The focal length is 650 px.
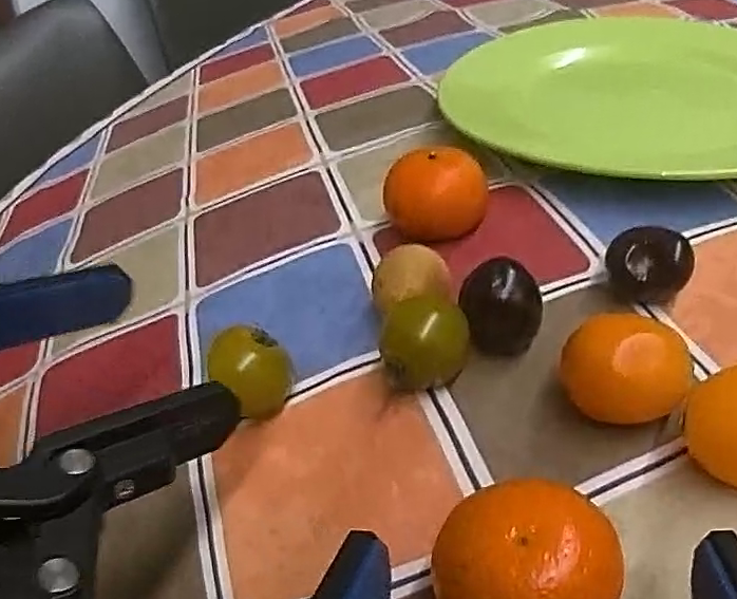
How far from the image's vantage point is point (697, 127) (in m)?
0.28

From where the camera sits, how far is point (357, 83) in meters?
0.42

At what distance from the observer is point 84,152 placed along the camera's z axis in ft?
1.54

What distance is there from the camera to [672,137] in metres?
0.27

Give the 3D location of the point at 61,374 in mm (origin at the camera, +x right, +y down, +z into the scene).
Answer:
(-130, 27, 251)

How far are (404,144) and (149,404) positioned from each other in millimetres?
222

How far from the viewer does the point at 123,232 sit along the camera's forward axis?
0.33m

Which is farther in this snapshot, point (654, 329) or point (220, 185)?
point (220, 185)

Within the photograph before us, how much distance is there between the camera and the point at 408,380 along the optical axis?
0.19m

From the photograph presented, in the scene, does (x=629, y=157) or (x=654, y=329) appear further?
(x=629, y=157)

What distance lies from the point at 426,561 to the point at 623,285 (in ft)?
0.35

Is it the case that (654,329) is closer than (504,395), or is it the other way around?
(654,329)

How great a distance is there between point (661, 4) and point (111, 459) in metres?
0.52

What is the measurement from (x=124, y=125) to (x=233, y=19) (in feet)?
2.27

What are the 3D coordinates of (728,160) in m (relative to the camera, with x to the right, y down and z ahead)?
(0.139, -0.059, 0.228)

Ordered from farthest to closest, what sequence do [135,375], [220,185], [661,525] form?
[220,185], [135,375], [661,525]

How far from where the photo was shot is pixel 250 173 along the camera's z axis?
345mm

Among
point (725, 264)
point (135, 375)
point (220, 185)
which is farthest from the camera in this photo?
point (220, 185)

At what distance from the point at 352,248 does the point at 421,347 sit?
0.09 meters

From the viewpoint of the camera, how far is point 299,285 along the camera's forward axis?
25.3 cm

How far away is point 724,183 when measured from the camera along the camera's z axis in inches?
9.71

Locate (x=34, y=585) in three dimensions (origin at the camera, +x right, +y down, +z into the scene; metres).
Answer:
(-0.060, 0.044, 0.092)

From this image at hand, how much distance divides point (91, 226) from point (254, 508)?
242 millimetres
